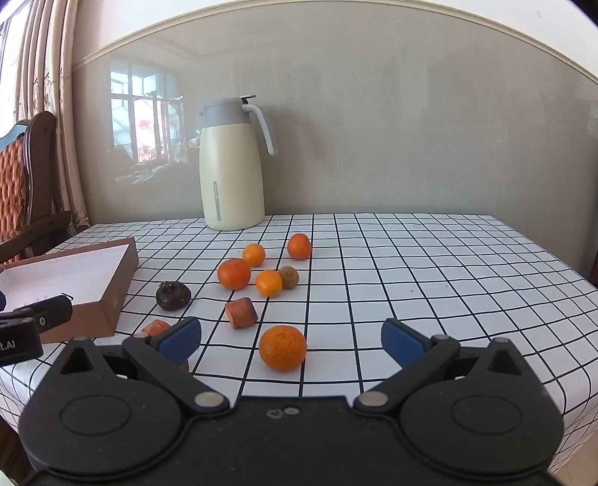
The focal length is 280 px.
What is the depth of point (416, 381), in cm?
6.2
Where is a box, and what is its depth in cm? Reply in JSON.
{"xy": [94, 274], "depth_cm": 38.2}
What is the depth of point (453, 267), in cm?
35.7
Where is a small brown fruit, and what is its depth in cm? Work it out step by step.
Pixel: (289, 276)
Opposite edges: (286, 266), (293, 288)
Apparent size = sqrt((293 - 286)^2 + (288 - 266)^2) = 23 px
True size ≈ 2.8 cm
Distance from the camera = focal length * true size / apparent size = 280 * 2.8 / 23 = 34.1 cm
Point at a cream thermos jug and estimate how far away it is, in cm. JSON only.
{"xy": [229, 154], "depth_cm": 49.7}
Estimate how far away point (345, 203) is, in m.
0.640
